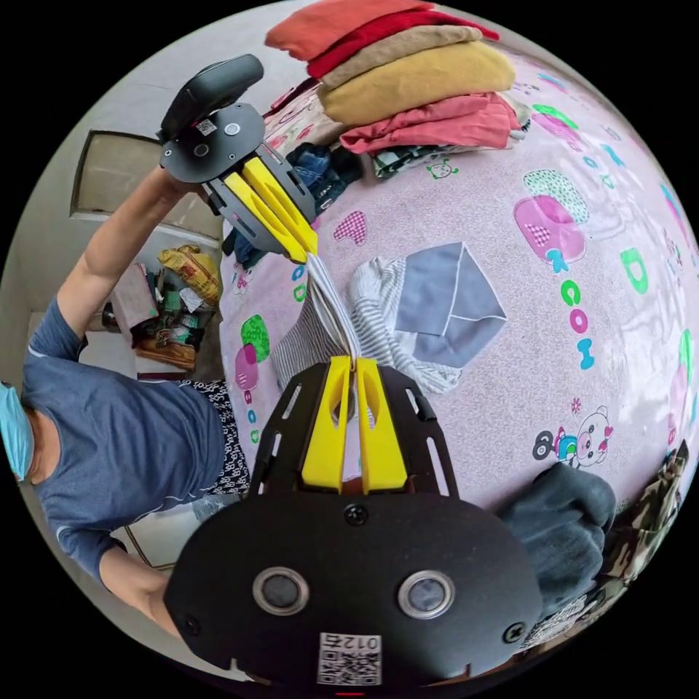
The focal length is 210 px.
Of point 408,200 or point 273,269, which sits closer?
point 408,200

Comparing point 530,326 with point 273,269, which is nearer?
point 530,326

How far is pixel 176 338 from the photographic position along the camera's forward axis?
7.202 ft

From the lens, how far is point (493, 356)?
0.947 ft

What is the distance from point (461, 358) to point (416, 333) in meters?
0.09

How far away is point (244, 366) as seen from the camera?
0.61 m

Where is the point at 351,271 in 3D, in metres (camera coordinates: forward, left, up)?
(0.412, -0.001, 0.176)

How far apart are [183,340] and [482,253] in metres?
3.33

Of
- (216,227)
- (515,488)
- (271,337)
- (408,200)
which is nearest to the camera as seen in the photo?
(515,488)

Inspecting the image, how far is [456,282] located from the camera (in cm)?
31.5

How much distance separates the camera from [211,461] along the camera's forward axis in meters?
0.52

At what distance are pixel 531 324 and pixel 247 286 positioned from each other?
745 mm

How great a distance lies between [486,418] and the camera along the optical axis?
293mm

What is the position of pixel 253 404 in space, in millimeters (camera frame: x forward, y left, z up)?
(590, 307, -152)

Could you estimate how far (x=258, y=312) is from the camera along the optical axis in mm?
566

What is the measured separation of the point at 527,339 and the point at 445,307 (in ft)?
0.50

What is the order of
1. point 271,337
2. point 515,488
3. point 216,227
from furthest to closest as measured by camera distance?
1. point 216,227
2. point 271,337
3. point 515,488

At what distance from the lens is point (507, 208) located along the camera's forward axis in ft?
0.83

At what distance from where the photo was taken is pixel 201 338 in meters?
2.55

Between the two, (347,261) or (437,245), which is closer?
(437,245)

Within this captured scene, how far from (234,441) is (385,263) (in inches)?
28.36

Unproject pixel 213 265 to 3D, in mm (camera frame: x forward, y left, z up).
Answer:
(1902, 1565, 1028)

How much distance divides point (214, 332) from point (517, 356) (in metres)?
3.02
